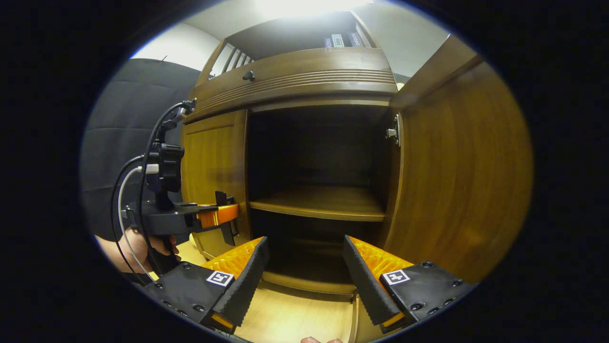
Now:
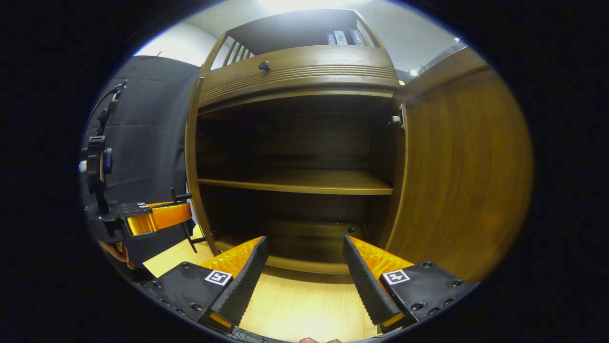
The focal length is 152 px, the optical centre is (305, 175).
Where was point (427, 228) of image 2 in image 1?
hidden
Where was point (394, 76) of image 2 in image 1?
[391, 80]
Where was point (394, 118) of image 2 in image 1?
[389, 132]
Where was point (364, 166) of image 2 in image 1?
[365, 181]
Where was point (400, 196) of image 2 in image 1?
[390, 224]
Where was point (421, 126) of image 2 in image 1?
[419, 142]
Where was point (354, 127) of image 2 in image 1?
[357, 140]
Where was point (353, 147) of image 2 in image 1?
[354, 161]
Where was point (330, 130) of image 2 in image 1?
[331, 142]
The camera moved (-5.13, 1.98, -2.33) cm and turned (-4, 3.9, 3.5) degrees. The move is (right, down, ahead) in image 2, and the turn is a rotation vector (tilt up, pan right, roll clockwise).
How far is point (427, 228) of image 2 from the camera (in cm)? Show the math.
Same point in image 1: hidden, so can't triangulate
Depth by eye ≈ 14.6 cm
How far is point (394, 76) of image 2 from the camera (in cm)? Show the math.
Same point in image 1: (391, 80)
Lens distortion: too large to triangulate
Depth by eye ≈ 20.7 cm
